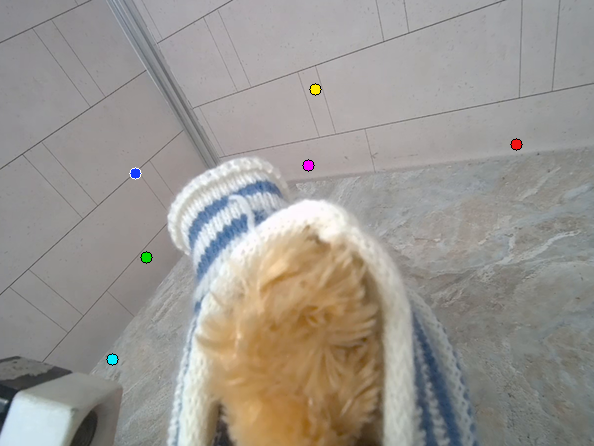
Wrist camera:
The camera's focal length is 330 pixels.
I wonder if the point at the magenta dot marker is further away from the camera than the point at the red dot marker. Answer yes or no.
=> Yes
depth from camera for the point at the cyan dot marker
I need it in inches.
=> I'd say 21.6 in.
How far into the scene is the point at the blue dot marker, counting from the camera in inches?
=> Estimated at 28.1 in.
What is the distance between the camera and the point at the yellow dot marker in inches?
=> Its depth is about 25.3 in.
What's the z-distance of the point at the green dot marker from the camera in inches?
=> I'd say 28.4 in.
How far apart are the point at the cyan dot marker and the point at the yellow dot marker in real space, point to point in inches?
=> They're about 22.7 in apart.
